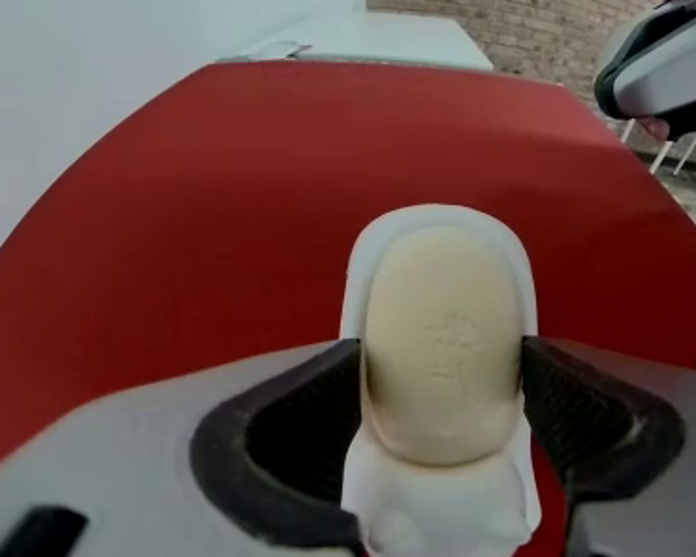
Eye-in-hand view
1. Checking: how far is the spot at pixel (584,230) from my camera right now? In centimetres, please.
It's 18.9 cm away.
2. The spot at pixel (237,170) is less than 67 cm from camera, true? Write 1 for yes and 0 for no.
1
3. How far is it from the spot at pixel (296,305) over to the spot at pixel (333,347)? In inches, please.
Straight line: 3.9 in.
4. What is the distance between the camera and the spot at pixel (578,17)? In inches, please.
Around 29.8 in.
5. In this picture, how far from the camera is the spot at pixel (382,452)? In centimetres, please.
10.1 cm, roughly.
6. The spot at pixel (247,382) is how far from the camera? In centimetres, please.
Roughly 7.2 cm from the viewpoint.
